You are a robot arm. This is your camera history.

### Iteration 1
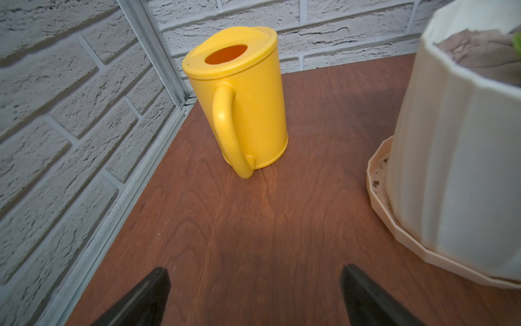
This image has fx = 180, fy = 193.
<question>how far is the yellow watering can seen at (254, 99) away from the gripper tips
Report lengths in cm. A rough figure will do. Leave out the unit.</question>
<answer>13</answer>

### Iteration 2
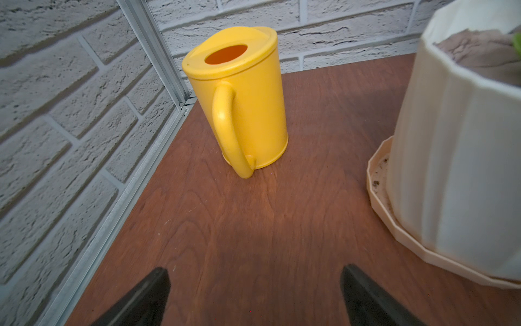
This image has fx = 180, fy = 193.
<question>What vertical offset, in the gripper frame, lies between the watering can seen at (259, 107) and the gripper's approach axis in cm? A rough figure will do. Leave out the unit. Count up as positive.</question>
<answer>6</answer>
